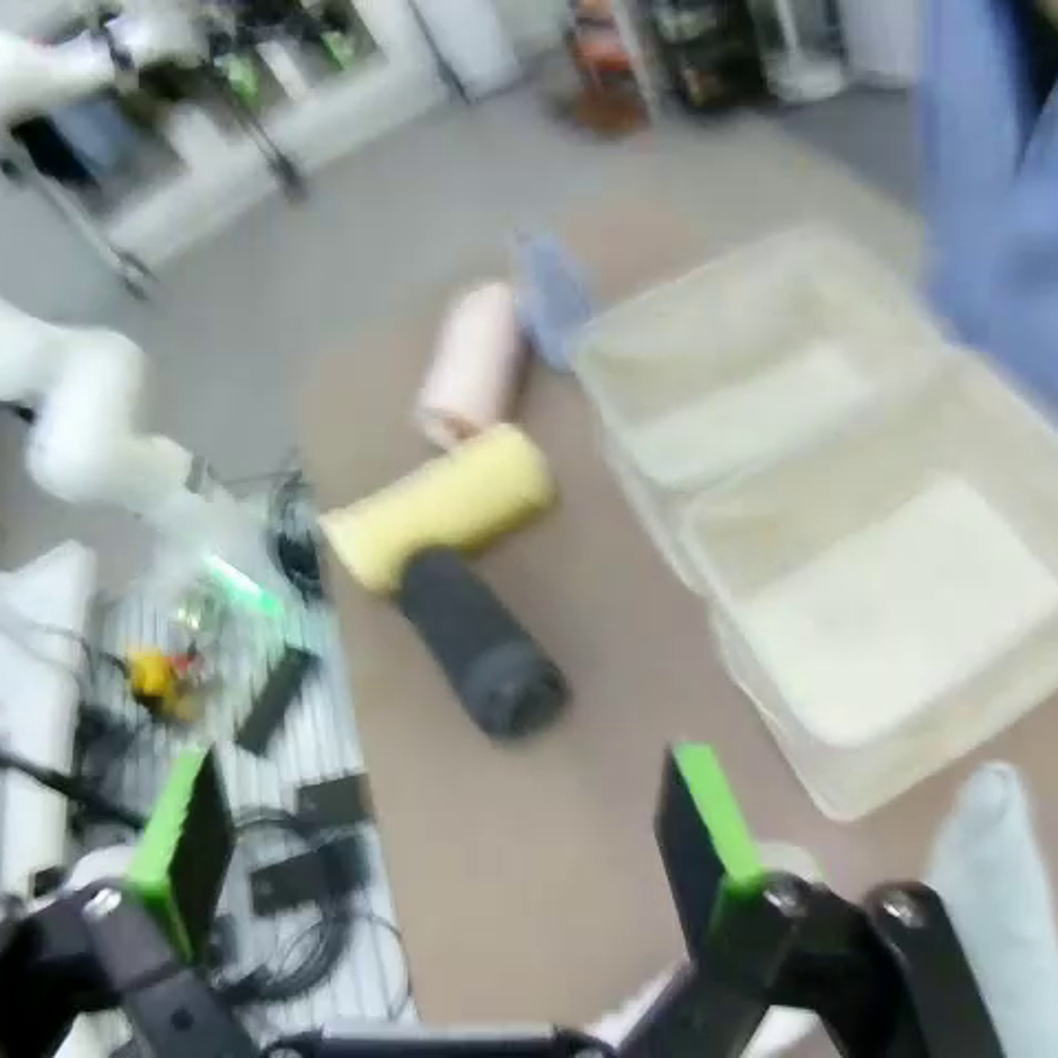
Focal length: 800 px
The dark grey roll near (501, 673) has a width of 3in.
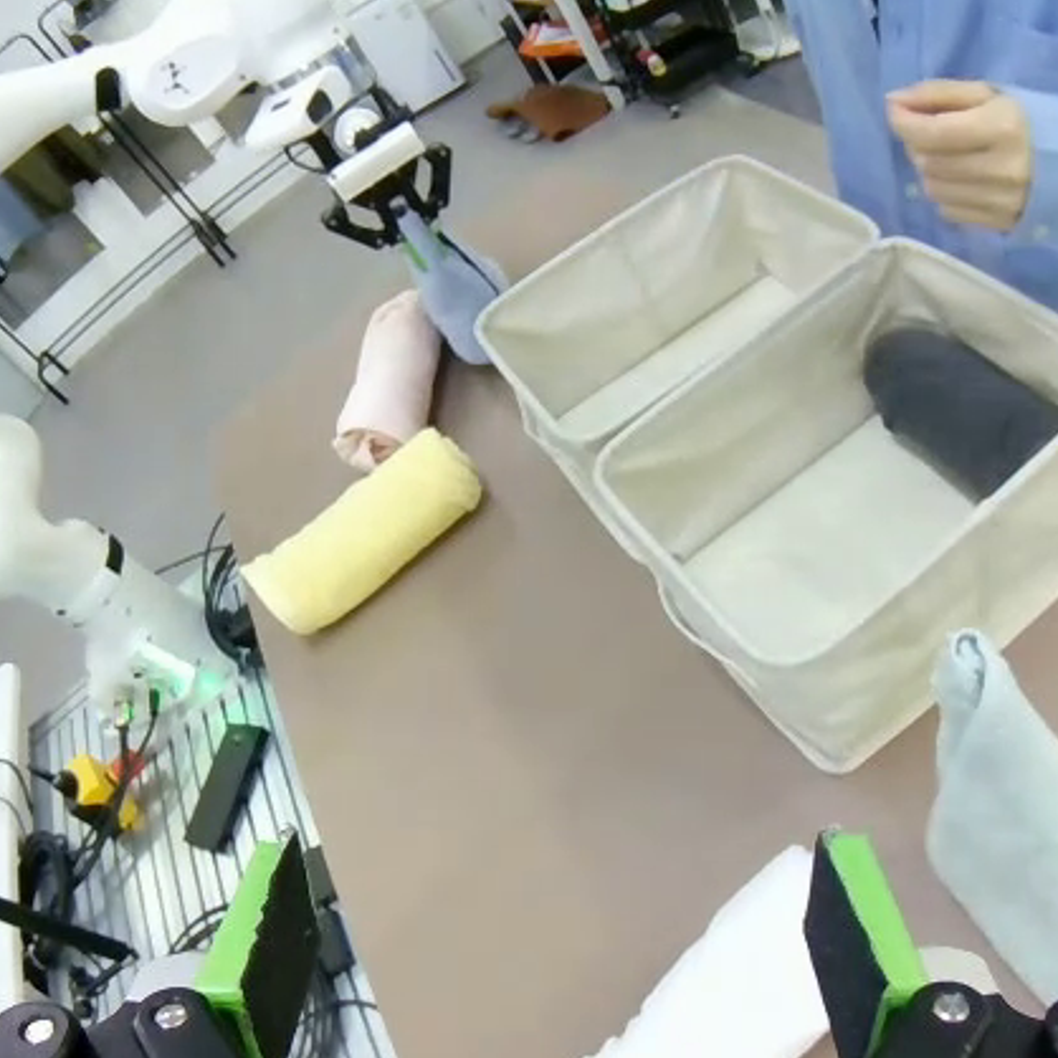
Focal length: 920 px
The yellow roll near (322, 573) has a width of 3in.
